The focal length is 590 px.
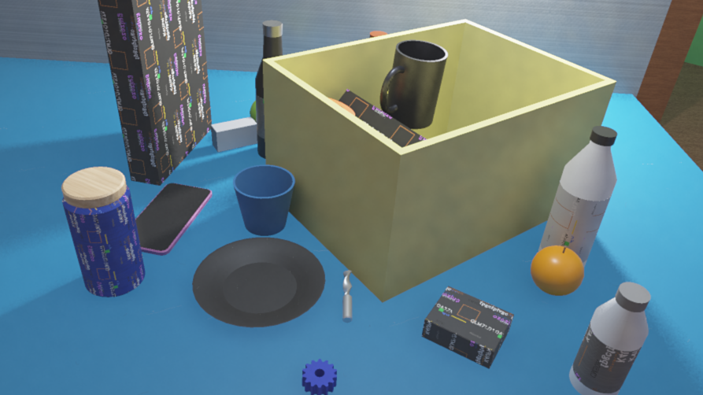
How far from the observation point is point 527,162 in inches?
31.12

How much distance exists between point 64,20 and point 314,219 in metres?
0.820

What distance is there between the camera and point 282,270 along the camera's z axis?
78.2 centimetres

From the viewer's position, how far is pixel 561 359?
2.259 feet

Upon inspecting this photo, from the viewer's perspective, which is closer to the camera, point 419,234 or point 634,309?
point 634,309

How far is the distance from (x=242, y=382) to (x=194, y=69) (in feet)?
1.839

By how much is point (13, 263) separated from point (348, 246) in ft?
1.441

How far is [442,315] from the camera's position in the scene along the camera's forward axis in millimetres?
694

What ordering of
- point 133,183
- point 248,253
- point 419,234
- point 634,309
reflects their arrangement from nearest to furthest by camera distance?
point 634,309, point 419,234, point 248,253, point 133,183

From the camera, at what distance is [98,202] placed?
2.123 ft

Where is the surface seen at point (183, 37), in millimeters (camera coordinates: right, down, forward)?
(-266, -253, 923)

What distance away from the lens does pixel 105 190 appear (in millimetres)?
654

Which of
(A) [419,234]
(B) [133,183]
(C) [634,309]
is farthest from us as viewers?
(B) [133,183]

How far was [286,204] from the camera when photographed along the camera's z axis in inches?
32.53

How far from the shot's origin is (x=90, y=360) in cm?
64.8

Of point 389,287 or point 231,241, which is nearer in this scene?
point 389,287

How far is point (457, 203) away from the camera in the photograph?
0.738m

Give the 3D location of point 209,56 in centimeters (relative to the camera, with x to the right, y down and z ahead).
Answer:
(-31.8, -31.5, 130.5)

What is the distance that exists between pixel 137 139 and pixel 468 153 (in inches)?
19.92

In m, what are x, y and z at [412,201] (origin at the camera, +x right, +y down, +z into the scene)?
(0.071, 0.005, 0.679)

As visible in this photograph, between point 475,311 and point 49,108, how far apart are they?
0.898 metres

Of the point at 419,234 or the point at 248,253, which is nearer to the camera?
the point at 419,234

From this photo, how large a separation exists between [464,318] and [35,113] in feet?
2.927
